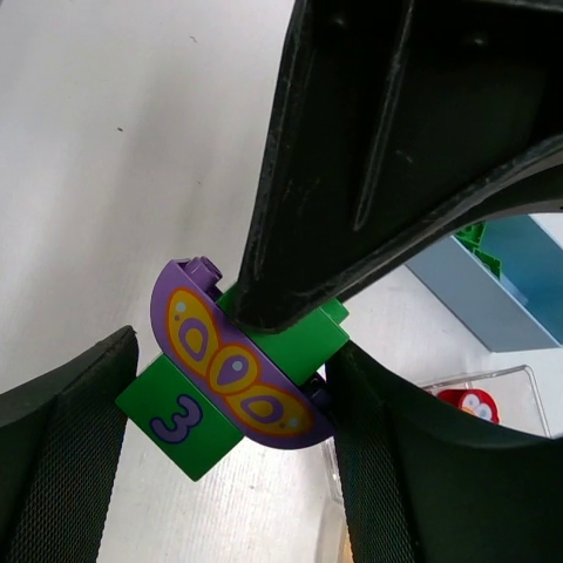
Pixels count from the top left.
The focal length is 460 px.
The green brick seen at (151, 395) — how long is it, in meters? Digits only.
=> 0.031
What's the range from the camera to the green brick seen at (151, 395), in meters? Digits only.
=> 0.122
